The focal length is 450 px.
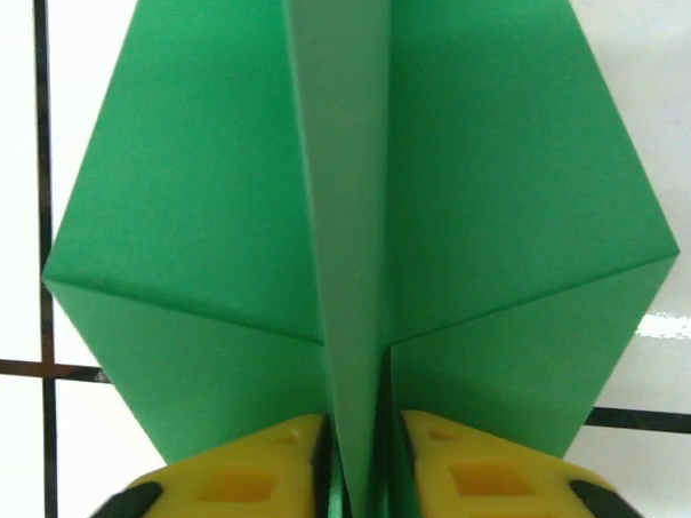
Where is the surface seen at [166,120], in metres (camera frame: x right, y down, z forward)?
(-0.034, -0.026, 0.085)

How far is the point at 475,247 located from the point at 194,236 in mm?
52

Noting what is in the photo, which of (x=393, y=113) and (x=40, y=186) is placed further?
(x=40, y=186)

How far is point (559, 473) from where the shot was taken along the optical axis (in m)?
0.063

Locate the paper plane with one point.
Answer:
(364, 196)

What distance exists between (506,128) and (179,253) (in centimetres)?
6.4

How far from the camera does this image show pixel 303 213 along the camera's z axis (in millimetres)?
82

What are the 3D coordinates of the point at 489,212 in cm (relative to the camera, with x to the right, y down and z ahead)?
(2.6, -0.9, 8.2)

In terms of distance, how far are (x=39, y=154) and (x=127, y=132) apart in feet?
0.139

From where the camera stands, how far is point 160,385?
3.40 inches

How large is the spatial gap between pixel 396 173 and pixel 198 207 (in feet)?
0.122

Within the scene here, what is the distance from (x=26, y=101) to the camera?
0.111m

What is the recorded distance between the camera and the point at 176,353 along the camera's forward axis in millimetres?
84

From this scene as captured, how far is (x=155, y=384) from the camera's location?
8.6 centimetres

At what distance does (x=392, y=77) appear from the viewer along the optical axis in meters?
0.083

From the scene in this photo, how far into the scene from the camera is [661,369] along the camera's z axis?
3.39 inches

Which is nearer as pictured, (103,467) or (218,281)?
(218,281)
